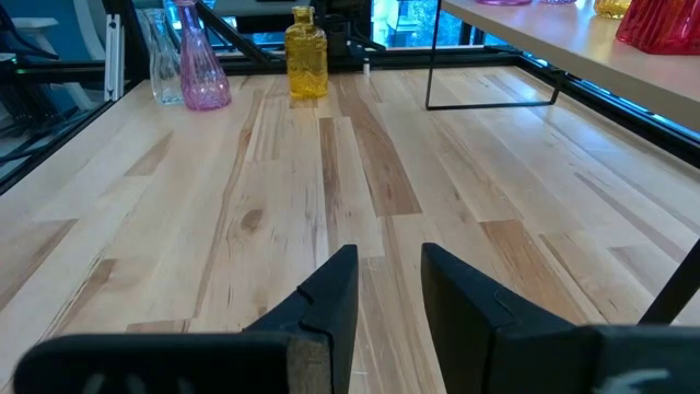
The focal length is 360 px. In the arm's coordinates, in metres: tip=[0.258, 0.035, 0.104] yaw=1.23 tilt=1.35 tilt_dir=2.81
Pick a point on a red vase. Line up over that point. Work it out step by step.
Red vase: at (660, 26)
Spot straight below the gripper: below the picture
Gap right in the picture ≈ 0.172 m
Gap up in the picture ≈ 0.154 m
Picture right, in the arm's axes = (cos(yaw), sin(yaw)) = (cos(1.23), sin(1.23)) = (0.334, 0.942)
Picture up, in the arm's axes = (-sin(yaw), cos(yaw)) = (-0.942, 0.334)
Move = gap right × picture right + gap up × picture up = 0.172 × (0.334, 0.942) + 0.154 × (-0.942, 0.334) = (-0.088, 0.213) m
New position = tip + move = (0.258, 0.035) + (-0.088, 0.213) = (0.170, 0.248) m
Length of the move = √((-0.088)² + 0.213²) = 0.230 m
Already lined up (within 0.02 m)? 0.230 ≥ 0.02, so no
